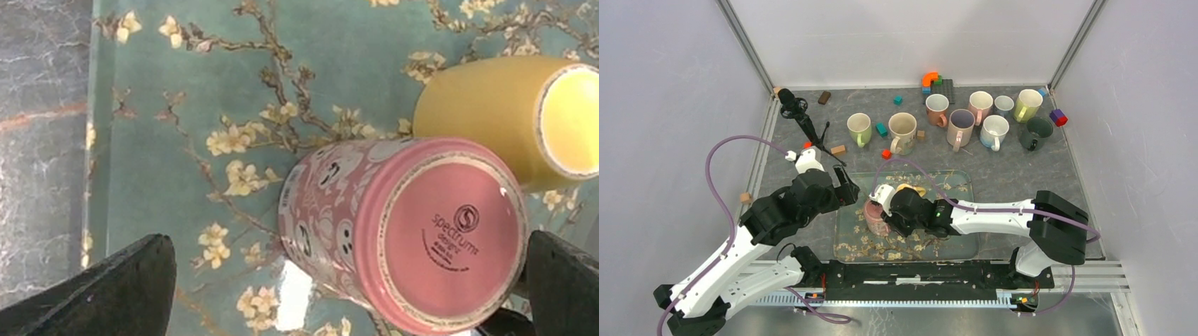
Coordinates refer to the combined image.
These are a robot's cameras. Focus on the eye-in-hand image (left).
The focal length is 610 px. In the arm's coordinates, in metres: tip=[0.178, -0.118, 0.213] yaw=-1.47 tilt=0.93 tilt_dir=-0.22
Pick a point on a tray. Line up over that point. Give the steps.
Tray: pixel (171, 16)
Where the gripper would land: (207, 200)
Error right in the picture: about -0.018 m
Error up in the picture: about 0.097 m
Picture right, in the arm's axes = (cos(yaw), sin(yaw)) = (cos(-1.47), sin(-1.47)) = (0.101, -0.995)
Picture up, in the arm's axes = (-sin(yaw), cos(yaw)) = (0.995, 0.101)
Move = error right * picture right + error up * picture up = -0.018 * (0.101, -0.995) + 0.097 * (0.995, 0.101) = (0.095, 0.028) m
New position = tip + move = (0.178, -0.118) + (0.095, 0.028) = (0.273, -0.090) m
Distance to move = sqrt(0.095^2 + 0.028^2) = 0.099 m
Lined up before moving (within 0.02 m)? 0.099 >= 0.02, so no
